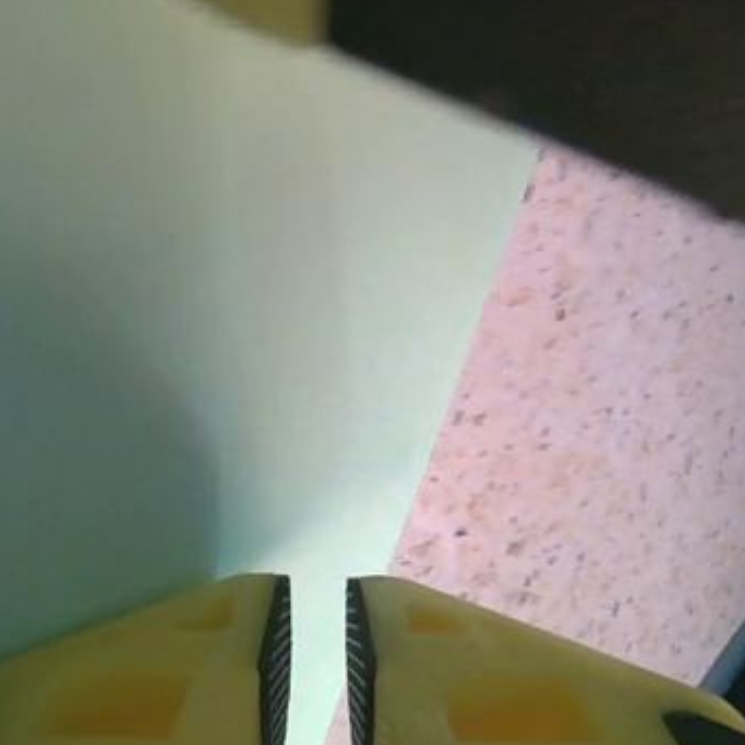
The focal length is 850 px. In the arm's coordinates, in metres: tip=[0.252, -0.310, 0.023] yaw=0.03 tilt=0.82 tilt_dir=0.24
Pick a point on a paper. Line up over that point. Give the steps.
Paper: at (49, 285)
Going straight down, the gripper lands at: (230, 558)
Offset right in the picture ≈ -0.020 m
Offset up in the picture ≈ 0.039 m
Picture right, in the arm's axes = (cos(yaw), sin(yaw)) = (cos(0.03), sin(0.03)) = (1.000, 0.030)
Picture up, in the arm's axes = (-sin(yaw), cos(yaw)) = (-0.030, 1.000)
Move = offset right × picture right + offset up × picture up = -0.020 × (1.000, 0.030) + 0.039 × (-0.030, 1.000) = (-0.021, 0.038) m
Target = tip + move = (0.252, -0.310) + (-0.021, 0.038) = (0.231, -0.272) m
Distance to move = √((-0.021)² + 0.038²) = 0.043 m
Lined up before moving (within 0.02 m)? 0.043 ≥ 0.02, so no
